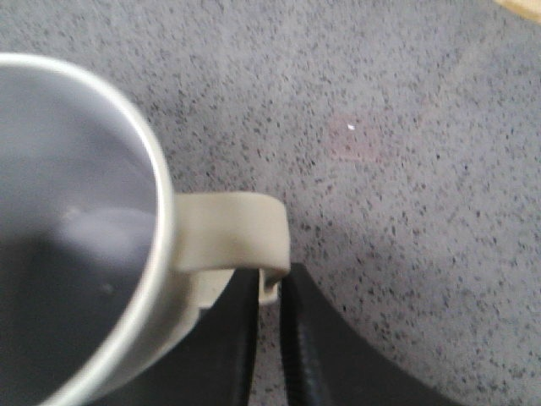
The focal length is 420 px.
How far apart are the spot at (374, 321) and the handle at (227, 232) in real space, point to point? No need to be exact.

109 mm

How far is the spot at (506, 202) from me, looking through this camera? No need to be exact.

208 mm

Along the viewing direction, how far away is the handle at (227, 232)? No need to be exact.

97 mm

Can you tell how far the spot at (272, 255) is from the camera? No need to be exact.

99 mm

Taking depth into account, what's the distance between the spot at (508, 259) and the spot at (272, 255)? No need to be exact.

148 mm

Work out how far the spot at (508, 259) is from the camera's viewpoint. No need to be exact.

196 mm

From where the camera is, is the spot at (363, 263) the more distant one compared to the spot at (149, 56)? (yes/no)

No

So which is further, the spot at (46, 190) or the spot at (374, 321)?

The spot at (374, 321)

